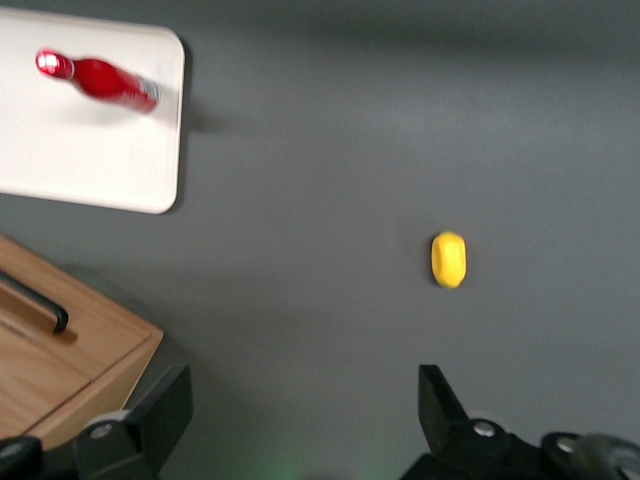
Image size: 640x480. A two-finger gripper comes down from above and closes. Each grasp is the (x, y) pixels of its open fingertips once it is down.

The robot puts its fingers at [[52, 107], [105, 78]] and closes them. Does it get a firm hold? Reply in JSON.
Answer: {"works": false, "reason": "slips"}

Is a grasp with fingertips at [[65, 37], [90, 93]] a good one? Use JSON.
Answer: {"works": true}

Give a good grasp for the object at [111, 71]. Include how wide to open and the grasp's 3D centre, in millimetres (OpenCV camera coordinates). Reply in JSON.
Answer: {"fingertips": [[71, 41], [71, 99]], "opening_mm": 61, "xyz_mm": [-282, -189, 425]}

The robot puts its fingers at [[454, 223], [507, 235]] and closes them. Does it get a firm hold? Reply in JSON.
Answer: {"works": false, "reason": "misses"}

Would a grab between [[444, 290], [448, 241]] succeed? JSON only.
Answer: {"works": false, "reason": "finger_hits_object"}

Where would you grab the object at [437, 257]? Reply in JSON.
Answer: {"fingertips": [[425, 258], [468, 256]]}

